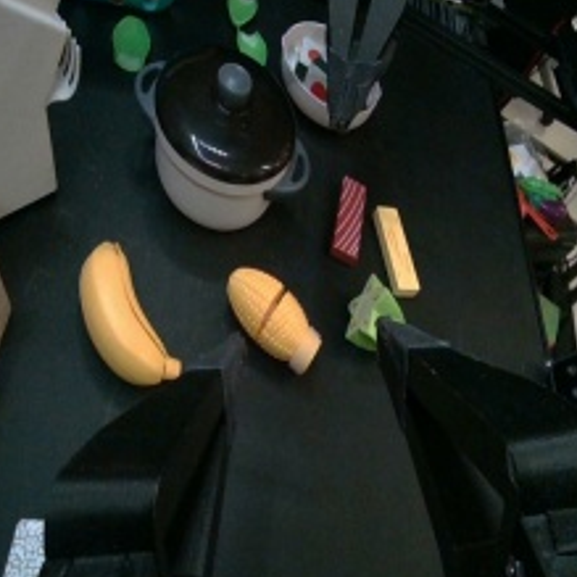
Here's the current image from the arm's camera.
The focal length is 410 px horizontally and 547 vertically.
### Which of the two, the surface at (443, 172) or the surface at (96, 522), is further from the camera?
The surface at (443, 172).

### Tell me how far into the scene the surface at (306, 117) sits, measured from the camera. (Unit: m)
Approx. 0.451 meters.

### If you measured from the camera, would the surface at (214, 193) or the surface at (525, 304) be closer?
The surface at (214, 193).

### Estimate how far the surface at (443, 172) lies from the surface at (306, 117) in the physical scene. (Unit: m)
Approx. 0.178 meters.

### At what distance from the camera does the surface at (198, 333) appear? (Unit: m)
Approx. 0.316 meters.

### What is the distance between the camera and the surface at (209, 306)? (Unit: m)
Approx. 0.327 meters.

